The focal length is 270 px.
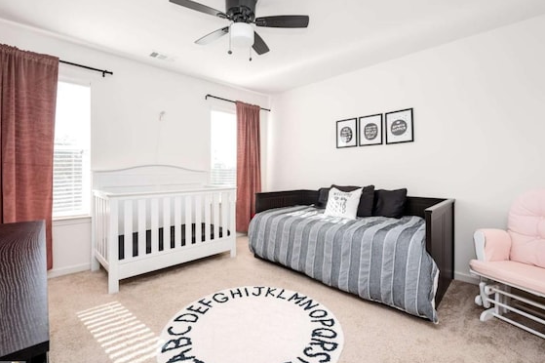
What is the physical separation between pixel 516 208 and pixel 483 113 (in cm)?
95

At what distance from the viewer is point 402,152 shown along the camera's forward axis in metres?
3.14

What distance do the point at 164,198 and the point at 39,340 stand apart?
2320 mm

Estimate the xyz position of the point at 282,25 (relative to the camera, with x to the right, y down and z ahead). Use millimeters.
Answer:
(75, -1166, 1989)

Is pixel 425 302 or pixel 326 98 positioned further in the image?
pixel 326 98

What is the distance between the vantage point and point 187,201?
2.85 metres

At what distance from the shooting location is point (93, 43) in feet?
9.33

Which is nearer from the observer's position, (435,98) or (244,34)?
(244,34)

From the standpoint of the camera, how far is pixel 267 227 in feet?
10.1

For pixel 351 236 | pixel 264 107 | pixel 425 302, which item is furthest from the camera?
pixel 264 107

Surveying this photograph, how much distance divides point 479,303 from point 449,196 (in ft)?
3.56

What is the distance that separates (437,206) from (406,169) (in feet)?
3.74

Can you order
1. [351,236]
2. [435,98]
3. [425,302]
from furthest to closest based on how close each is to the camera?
[435,98] → [351,236] → [425,302]

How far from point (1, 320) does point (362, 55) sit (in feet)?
11.3

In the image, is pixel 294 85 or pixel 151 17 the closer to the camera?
pixel 151 17

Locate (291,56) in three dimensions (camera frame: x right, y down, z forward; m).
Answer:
(0.23, -1.45, 3.09)

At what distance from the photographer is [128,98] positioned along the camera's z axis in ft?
10.5

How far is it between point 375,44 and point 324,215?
6.27 ft

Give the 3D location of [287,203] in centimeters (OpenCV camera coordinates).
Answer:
(20, 30, 370)

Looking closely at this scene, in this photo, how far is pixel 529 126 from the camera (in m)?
2.31

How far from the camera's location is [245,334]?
1.79 meters

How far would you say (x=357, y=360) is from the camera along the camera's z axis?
1.56 m

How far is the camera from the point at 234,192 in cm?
332
